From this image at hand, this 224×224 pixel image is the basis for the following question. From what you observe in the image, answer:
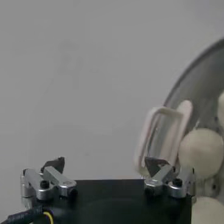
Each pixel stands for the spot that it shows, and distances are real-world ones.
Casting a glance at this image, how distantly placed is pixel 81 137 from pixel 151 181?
1.256 ft

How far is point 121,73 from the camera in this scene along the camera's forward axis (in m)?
0.54

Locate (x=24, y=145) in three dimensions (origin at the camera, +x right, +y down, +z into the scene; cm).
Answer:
(-22.9, 8.7, 50.5)

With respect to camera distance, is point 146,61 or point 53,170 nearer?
point 53,170

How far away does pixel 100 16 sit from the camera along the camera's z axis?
53.0 cm

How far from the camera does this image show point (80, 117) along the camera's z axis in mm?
526

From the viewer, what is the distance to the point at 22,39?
19.72 inches

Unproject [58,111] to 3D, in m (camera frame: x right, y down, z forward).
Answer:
(-0.140, -0.001, 0.517)

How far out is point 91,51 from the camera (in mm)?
528

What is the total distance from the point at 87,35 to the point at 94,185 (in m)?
0.45

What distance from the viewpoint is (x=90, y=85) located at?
53.0cm

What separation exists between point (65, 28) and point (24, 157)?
35.5cm

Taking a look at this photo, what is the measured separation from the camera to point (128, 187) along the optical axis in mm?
162

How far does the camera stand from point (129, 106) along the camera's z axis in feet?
1.79

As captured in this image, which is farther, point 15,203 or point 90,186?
point 15,203

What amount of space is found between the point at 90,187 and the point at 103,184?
0.01m

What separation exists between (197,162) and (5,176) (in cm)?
45.7

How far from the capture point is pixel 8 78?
0.49m

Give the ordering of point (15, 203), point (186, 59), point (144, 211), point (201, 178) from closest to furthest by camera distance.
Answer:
1. point (144, 211)
2. point (201, 178)
3. point (15, 203)
4. point (186, 59)

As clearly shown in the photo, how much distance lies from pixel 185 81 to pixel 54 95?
0.32 metres

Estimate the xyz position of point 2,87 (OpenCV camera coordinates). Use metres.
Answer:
(-0.283, -0.064, 0.493)

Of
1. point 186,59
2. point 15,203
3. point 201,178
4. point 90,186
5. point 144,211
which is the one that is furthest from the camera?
point 186,59

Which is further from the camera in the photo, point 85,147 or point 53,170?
point 85,147
